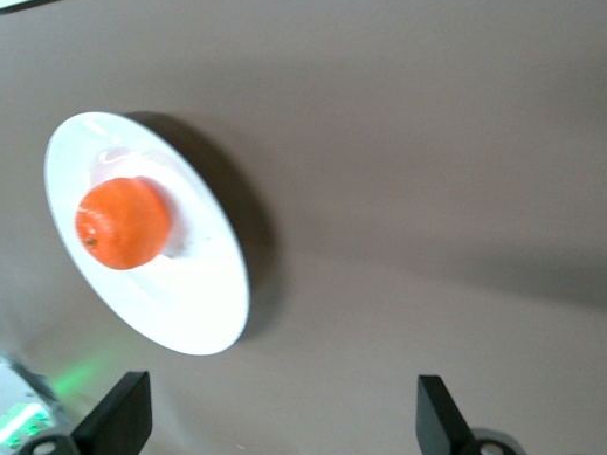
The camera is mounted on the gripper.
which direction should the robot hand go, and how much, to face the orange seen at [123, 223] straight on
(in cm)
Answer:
12.9 cm to the left and 3.8 cm up.
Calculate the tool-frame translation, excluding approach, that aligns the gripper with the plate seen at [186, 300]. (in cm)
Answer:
10.0 cm to the left and 3.5 cm down.
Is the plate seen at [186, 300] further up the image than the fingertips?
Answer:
Yes.
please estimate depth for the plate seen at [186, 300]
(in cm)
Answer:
38.9 cm.
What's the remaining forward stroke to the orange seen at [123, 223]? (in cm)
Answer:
17.2 cm.
